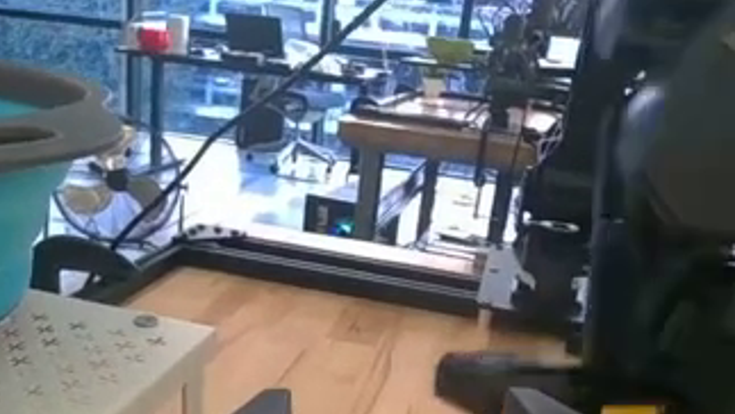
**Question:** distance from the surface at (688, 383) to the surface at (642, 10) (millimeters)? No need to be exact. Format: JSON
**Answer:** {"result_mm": 144}

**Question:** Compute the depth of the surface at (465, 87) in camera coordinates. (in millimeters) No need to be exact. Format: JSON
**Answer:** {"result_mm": 2405}

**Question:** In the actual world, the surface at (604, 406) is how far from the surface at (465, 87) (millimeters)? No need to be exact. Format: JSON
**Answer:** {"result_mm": 2176}

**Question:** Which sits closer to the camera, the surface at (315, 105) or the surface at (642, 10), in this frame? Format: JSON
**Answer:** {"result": "surface at (642, 10)"}

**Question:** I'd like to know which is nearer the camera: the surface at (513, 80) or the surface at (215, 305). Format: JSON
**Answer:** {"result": "surface at (215, 305)"}

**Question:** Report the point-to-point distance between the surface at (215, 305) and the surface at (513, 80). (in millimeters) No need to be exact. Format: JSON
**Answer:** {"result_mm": 1507}

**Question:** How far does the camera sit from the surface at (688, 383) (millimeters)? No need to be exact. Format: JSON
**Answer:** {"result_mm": 274}

